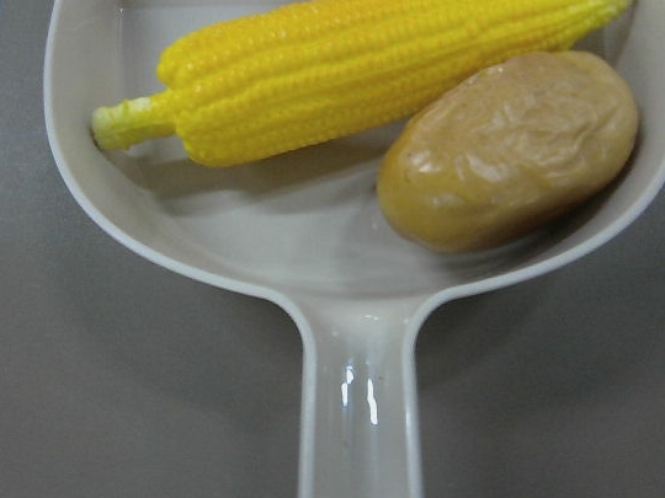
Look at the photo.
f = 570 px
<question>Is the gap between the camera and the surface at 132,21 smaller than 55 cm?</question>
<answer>Yes.</answer>
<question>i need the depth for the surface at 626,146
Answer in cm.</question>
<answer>18.3 cm.</answer>
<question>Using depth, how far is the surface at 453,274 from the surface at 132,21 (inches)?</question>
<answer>6.9 in.</answer>
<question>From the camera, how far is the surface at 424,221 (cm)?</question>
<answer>18.7 cm.</answer>
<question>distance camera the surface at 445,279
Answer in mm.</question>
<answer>216 mm.</answer>
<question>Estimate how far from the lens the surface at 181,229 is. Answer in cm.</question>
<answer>22.5 cm.</answer>
